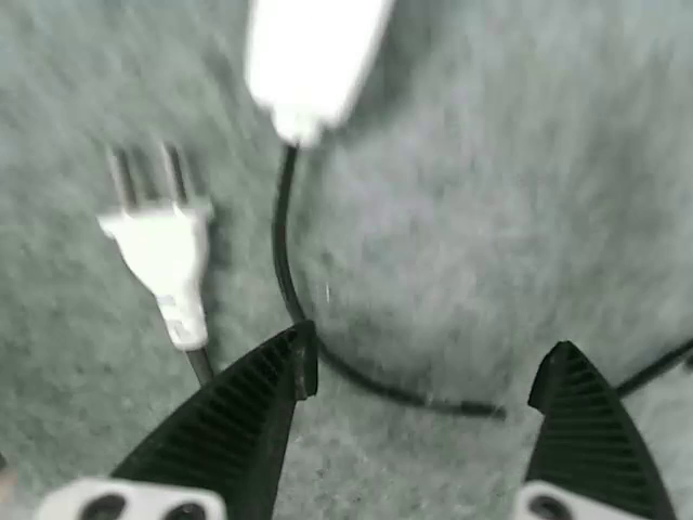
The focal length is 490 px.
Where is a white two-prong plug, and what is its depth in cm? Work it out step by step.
Position in the image: (162, 241)
Opposite edges: (128, 266), (212, 214)
Size in the image = √((212 − 128)² + (266 − 214)²) = 99 px
True size ≈ 2.4 cm
Depth = focal length × true size / size in the image = 490 × 2.4 / 99 = 11.9 cm
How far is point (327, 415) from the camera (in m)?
0.16
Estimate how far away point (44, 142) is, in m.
0.12
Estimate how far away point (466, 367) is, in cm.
15.1
